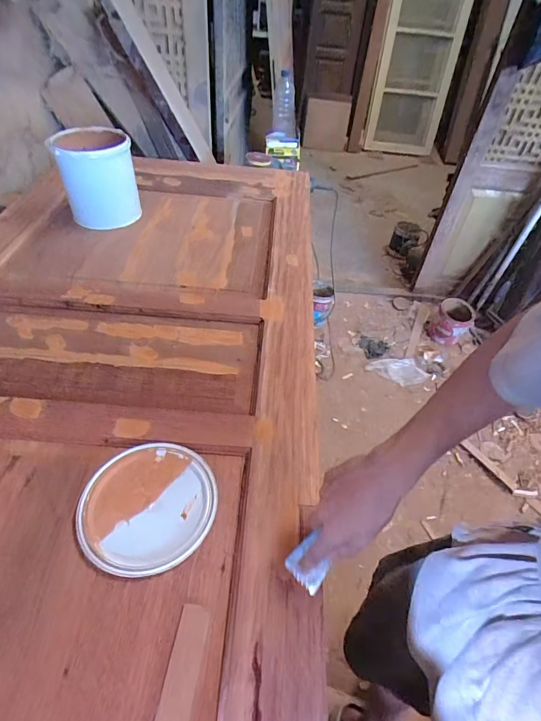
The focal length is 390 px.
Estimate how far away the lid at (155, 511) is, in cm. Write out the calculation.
Edge pixels: (75, 510), (217, 510)
Actual span ≈ 18.9 cm
Span in the image = 217 - 75 = 142 px
Distance = focal length · actual span / span in the image = 390 · 18.9 / 142 = 51.9 cm
